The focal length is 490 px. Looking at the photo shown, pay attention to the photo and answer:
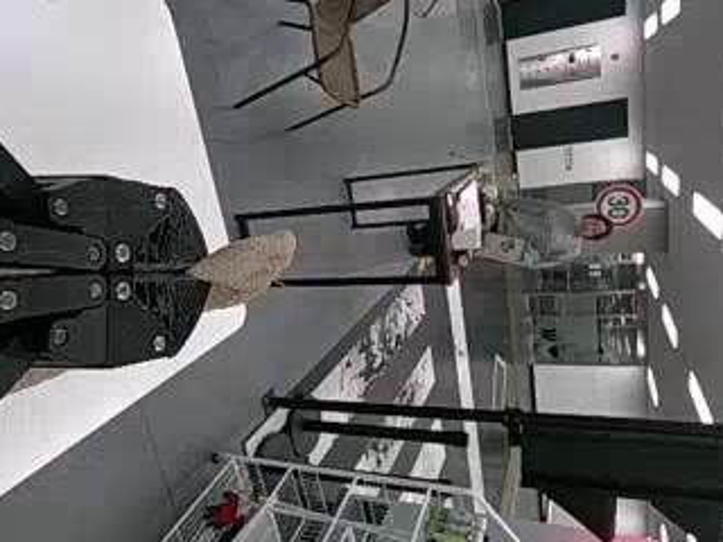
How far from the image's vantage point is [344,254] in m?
3.170

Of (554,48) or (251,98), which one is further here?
(554,48)

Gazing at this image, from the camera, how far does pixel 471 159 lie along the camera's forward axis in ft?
22.342

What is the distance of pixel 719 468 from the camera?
1.602m

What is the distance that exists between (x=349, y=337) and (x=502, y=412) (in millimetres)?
1440

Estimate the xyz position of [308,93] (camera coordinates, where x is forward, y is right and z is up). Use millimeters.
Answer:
(2833, -305, 1025)

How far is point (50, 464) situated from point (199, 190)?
3.508ft

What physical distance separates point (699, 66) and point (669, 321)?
13.180ft

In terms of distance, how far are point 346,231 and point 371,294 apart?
57.3 cm

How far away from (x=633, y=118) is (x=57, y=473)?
10144 mm

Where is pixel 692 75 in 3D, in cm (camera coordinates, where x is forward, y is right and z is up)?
(583.7, 405.1, 239.3)

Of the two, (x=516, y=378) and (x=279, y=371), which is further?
(x=516, y=378)

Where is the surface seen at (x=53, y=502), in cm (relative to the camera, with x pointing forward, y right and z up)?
(141.4, -88.1, -66.3)

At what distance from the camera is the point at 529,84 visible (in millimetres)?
9419

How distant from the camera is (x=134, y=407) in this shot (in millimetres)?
1679

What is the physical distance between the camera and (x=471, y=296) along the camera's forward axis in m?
6.448

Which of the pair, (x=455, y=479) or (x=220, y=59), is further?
(x=455, y=479)

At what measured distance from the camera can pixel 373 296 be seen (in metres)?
3.602

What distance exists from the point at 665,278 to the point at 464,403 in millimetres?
4676

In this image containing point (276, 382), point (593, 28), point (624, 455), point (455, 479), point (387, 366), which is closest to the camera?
point (624, 455)

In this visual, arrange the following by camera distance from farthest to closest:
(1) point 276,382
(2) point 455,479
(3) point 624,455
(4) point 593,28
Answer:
(4) point 593,28 → (2) point 455,479 → (1) point 276,382 → (3) point 624,455

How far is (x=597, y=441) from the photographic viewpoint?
5.850 ft

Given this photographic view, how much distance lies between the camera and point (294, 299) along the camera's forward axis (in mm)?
2633
